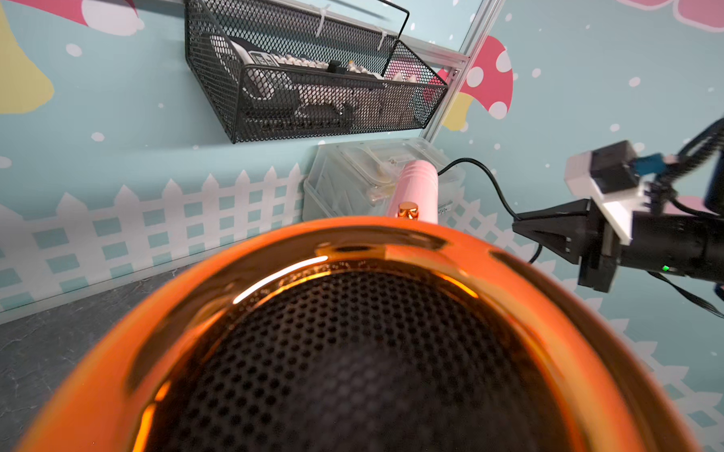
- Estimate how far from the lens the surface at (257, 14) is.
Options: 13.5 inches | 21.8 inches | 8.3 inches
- 13.5 inches
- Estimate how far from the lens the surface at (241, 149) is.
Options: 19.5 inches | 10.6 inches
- 19.5 inches
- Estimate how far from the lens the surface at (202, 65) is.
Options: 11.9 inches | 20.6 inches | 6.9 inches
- 11.9 inches
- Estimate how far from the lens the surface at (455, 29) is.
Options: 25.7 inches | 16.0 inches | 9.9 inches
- 25.7 inches
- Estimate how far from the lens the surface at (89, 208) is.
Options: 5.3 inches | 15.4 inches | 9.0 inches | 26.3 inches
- 15.4 inches
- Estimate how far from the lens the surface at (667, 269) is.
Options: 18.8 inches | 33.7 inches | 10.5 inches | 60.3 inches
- 10.5 inches
